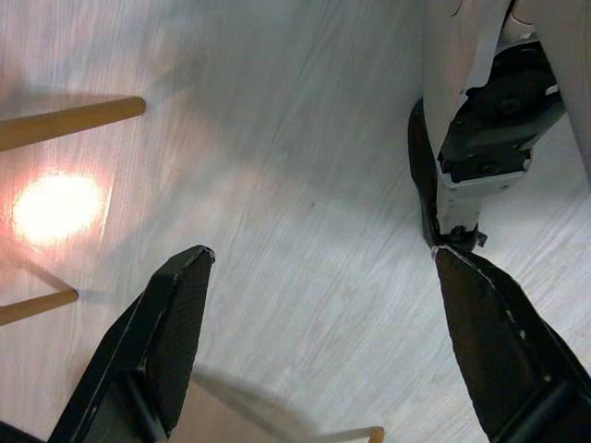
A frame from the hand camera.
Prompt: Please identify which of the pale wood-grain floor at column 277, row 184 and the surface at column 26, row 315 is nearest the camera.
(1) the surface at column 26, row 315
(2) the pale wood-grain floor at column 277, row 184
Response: 2

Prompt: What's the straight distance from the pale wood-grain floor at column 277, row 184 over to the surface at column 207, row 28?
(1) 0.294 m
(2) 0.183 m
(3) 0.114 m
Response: 2

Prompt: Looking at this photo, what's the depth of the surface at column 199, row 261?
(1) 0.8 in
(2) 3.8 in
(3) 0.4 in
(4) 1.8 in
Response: 2

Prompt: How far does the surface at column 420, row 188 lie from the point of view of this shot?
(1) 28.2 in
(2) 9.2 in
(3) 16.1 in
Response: 3

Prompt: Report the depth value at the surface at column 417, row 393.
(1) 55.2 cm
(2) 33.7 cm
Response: 1

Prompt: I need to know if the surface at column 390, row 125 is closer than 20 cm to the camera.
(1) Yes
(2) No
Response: 2

